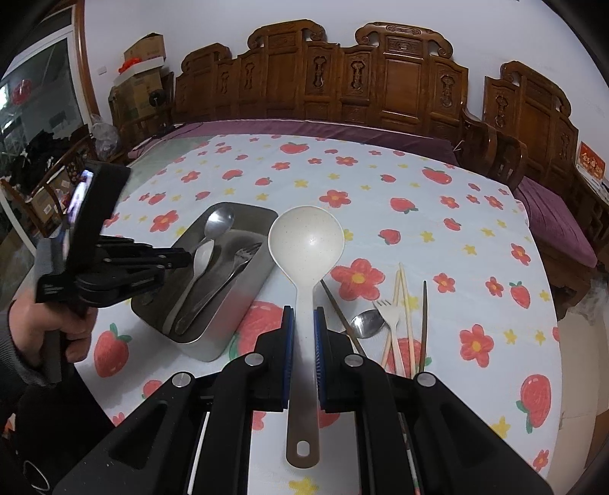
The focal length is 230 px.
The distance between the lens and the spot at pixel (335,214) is 38.5 centimeters.
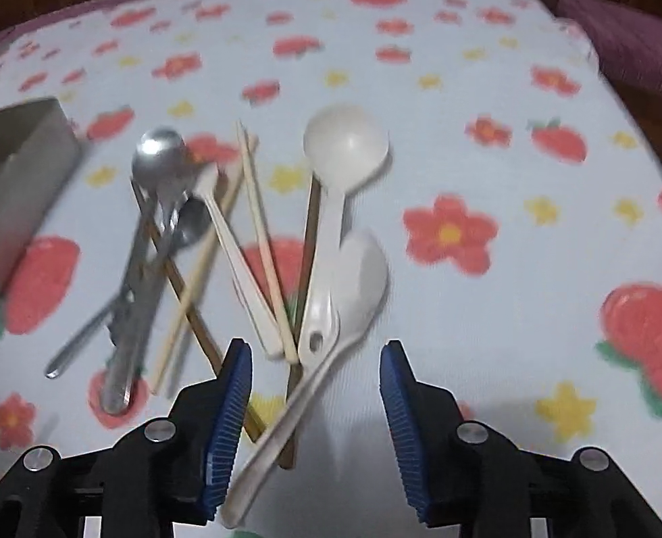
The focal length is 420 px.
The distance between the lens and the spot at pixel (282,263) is 22.2 centimeters.
